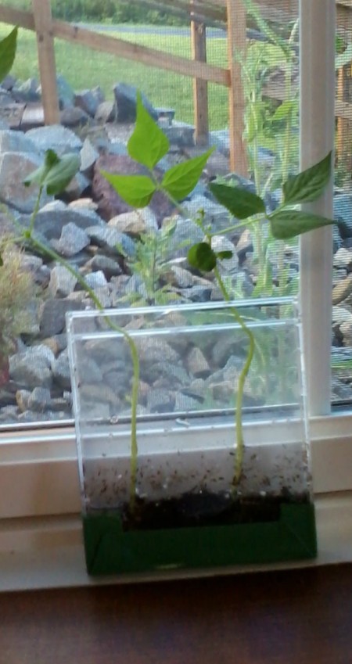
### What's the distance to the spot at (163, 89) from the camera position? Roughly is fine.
approx. 664 millimeters

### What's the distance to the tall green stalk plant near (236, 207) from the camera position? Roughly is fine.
approx. 636 millimeters

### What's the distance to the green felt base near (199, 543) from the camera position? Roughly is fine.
approx. 653 millimeters

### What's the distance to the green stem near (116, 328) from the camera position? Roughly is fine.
approx. 653 millimeters

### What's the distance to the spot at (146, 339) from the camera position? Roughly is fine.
approx. 666 millimeters

